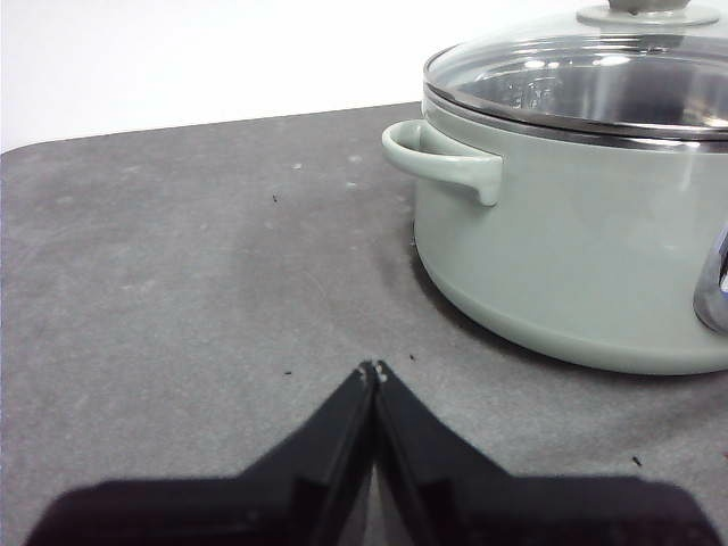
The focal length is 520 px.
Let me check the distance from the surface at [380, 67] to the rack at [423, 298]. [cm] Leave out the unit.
can't see any rack
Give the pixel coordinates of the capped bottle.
not visible
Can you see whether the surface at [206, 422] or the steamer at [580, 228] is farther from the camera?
surface at [206, 422]
